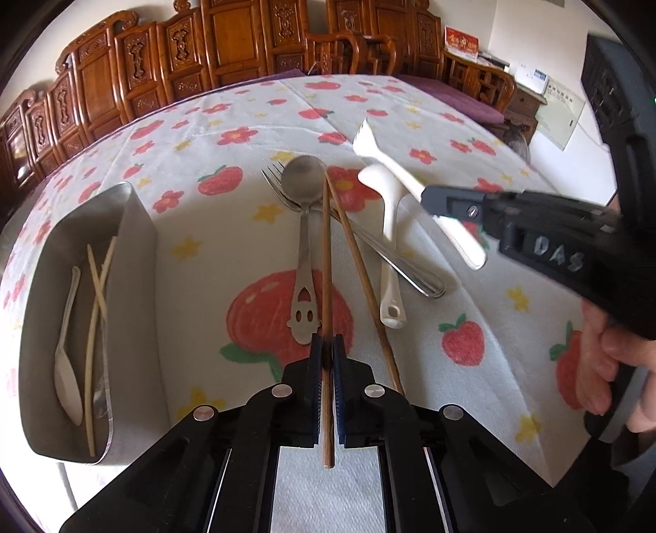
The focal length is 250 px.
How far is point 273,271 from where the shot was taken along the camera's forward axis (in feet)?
0.559

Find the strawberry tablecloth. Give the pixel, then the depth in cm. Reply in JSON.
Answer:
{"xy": [197, 229], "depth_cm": 19.0}

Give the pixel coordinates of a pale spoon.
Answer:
(67, 381)

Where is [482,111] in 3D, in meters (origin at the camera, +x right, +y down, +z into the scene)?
(0.639, -0.692, 0.720)

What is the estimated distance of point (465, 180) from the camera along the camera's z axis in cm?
24.4

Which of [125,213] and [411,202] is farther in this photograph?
[411,202]

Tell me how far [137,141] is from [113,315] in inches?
16.86

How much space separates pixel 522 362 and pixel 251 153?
0.327m

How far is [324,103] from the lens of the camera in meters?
0.352

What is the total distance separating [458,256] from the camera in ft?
0.599

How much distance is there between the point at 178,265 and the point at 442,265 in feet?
0.662

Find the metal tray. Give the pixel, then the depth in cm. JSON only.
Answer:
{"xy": [136, 263], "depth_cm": 13.6}

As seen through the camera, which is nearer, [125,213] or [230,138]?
[125,213]

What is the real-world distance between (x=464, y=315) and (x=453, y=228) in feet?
0.200

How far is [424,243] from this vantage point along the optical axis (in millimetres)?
188

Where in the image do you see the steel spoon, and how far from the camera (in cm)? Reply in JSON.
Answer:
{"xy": [304, 205], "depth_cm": 20.0}

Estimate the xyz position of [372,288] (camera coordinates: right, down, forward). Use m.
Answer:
(0.029, 0.006, 0.161)

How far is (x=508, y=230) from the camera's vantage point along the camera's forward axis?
7.7 centimetres

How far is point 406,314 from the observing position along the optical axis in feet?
0.510

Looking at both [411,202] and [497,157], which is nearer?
[411,202]

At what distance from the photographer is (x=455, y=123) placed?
350 millimetres
